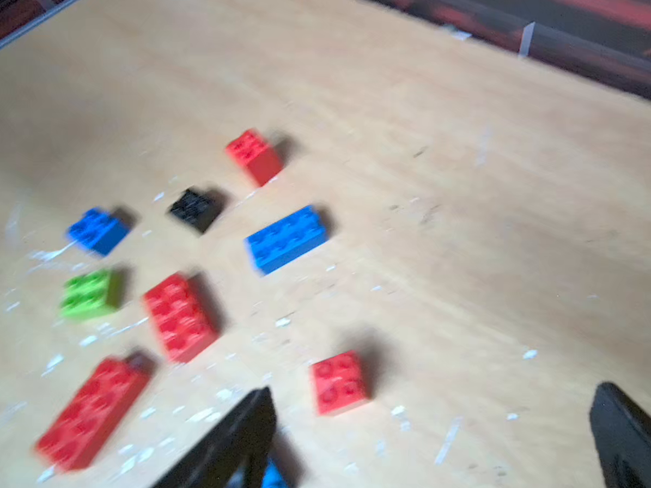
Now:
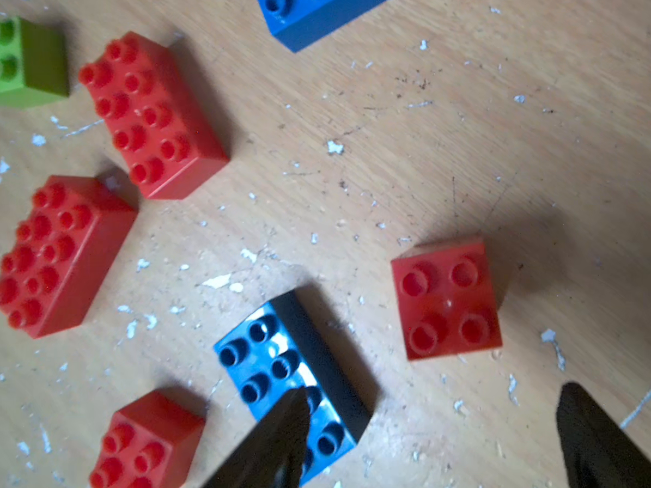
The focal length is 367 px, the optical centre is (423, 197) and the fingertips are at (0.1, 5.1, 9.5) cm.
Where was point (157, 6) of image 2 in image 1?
[187, 258]
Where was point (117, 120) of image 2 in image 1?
[162, 318]
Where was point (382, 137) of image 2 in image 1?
[310, 313]
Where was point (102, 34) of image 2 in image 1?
[149, 273]
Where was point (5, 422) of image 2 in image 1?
out of view
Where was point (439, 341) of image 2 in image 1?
[334, 407]
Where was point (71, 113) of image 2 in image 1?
[119, 319]
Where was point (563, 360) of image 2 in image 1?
[406, 423]
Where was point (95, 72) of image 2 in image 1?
[153, 293]
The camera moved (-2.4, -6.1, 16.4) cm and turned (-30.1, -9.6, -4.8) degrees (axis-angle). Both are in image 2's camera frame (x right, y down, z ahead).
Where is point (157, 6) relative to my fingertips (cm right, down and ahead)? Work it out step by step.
Same point in image 1: (187, 258)
Lens distortion: small
Without the rotation = (187, 258) rotated by (30.1, 9.6, 4.8) degrees = (259, 44)
Shift in x = 259 - 157 = 102 px
Pixels from centre = 259 - 423 = -164 px
Depth = (focal length * move right - pixels from centre * move ahead) / shift = (367 * (-2.4) - (-164) * 16.4) / 102 = (-880.8 - (-2689.6)) / 102 = 1808.8 / 102 = 17.7 cm
Right of the camera ≈ -12.9 cm
Down from the camera ≈ -8.6 cm
From the fingertips = (right, down, depth) - fingertips = (-12.9, -8.6, 17.7) - (0.1, 5.1, 9.5) = (-13.0, -13.7, 8.2) cm
Between the fingers? no
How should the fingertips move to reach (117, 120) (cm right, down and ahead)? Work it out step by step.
Same point in image 1: (162, 318)
Lens distortion: small
Without the rotation = (162, 318) rotated by (30.1, 9.6, 4.8) degrees = (249, 100)
Shift in x = 249 - 117 = 132 px
Pixels from centre = 249 - 423 = -174 px
Depth = (focal length * move right - pixels from centre * move ahead) / shift = (367 * (-2.4) - (-174) * 16.4) / 132 = (-880.8 - (-2853.6)) / 132 = 1972.8 / 132 = 14.9 cm
Right of the camera ≈ -12.5 cm
Down from the camera ≈ -2.9 cm
From the fingertips = (right, down, depth) - fingertips = (-12.5, -2.9, 14.9) - (0.1, 5.1, 9.5) = (-12.6, -8.0, 5.4) cm
Between the fingers? no
